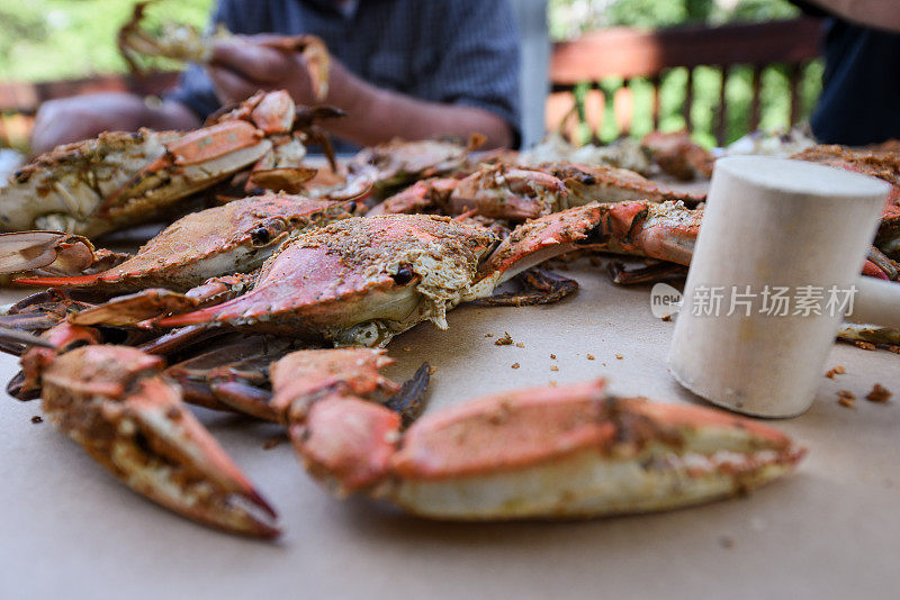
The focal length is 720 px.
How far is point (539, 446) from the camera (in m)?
0.15
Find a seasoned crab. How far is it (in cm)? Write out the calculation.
Location: (423, 270)
Edge pixels: (77, 319), (698, 216)
Size in the image = √((698 - 77)² + (319 - 216)²) = 629 px
True size ≈ 19.0 cm
Distance = focal length · true size / size in the image = 720 · 19.0 / 629 = 21.7 cm
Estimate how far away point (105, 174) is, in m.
0.29
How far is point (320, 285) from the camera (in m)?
0.20
